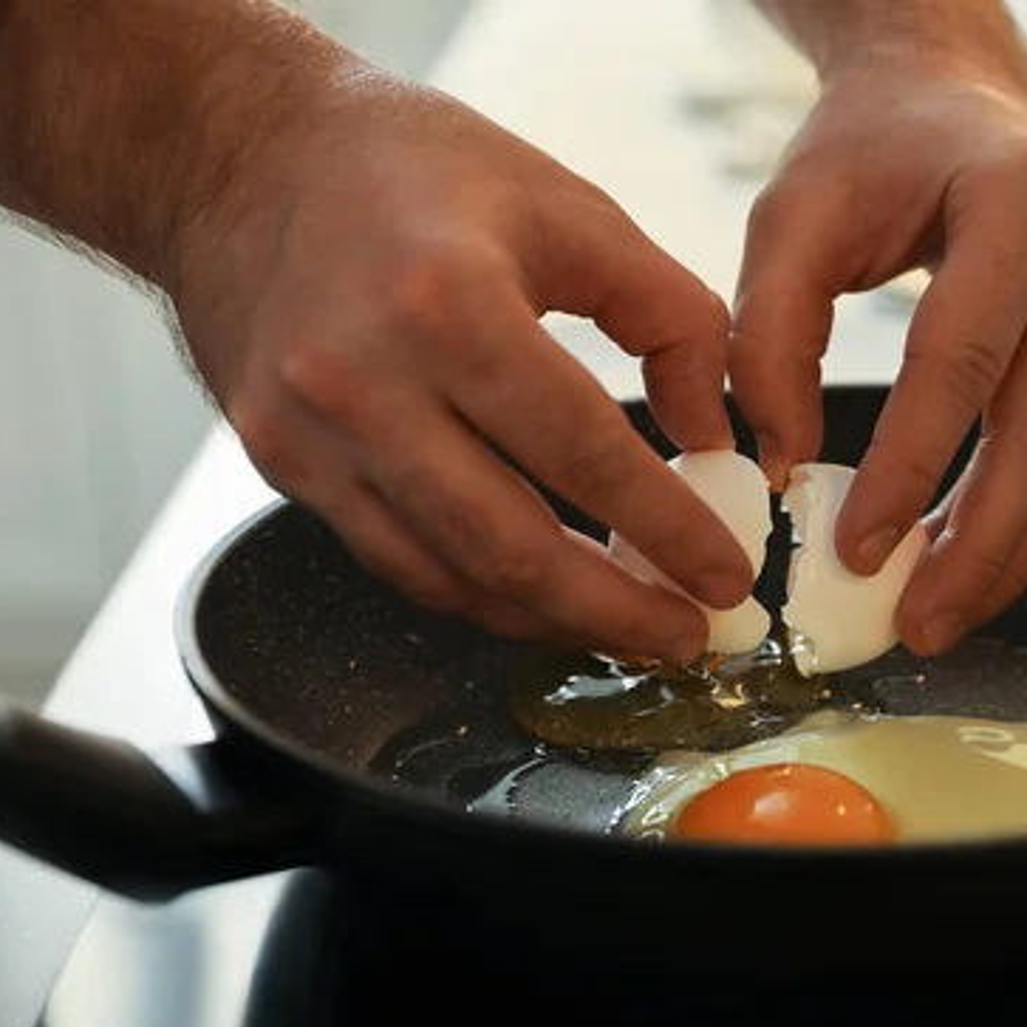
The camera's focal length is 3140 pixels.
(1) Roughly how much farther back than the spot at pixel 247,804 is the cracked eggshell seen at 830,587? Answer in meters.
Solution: Roughly 0.119 m
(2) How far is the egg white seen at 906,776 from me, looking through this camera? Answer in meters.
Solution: Roughly 0.706 m
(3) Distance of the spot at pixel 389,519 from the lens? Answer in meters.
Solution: Roughly 0.643 m
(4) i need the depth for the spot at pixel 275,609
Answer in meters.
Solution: Roughly 0.717 m
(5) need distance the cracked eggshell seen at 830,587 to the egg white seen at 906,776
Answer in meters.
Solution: Roughly 0.046 m
